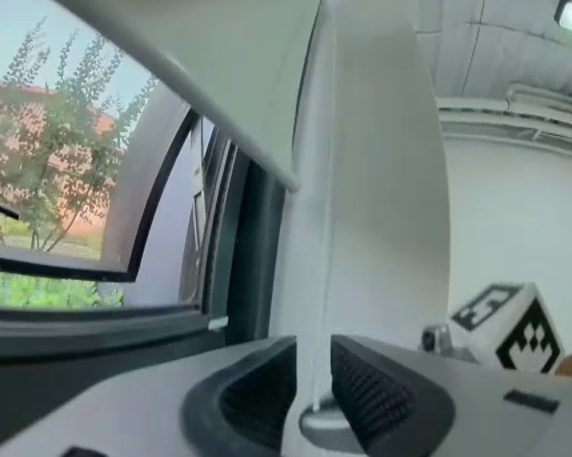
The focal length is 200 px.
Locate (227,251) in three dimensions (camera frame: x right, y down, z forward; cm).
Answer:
(-7.5, 2.8, 25.4)

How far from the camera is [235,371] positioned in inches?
2.67

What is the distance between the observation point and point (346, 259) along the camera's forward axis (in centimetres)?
25.1

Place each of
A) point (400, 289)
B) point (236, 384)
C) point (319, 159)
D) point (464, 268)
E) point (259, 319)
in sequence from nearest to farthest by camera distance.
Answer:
point (236, 384) < point (400, 289) < point (259, 319) < point (319, 159) < point (464, 268)

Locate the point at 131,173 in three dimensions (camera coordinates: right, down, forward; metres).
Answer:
(-0.285, -0.102, 0.325)

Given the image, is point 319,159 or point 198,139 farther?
point 198,139

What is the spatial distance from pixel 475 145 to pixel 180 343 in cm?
246.1

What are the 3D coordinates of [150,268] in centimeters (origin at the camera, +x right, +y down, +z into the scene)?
(-28.0, 7.8, 37.4)

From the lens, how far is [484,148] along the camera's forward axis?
1.339 metres

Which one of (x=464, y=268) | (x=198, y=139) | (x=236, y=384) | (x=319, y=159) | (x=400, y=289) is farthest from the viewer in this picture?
(x=464, y=268)

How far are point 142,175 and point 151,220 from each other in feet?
0.287

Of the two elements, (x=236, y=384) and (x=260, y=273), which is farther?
(x=260, y=273)

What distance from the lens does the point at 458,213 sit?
4.402 feet

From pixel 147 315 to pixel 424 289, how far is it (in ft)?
1.002

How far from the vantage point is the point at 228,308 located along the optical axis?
270 millimetres

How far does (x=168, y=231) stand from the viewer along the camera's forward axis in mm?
354

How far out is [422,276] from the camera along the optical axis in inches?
7.99

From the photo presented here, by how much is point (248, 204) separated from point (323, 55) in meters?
0.365

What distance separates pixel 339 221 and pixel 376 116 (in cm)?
17.9

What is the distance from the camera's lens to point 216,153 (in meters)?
0.313

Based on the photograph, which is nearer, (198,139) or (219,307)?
(219,307)

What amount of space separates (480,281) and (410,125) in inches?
66.66

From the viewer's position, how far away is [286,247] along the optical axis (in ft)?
0.955
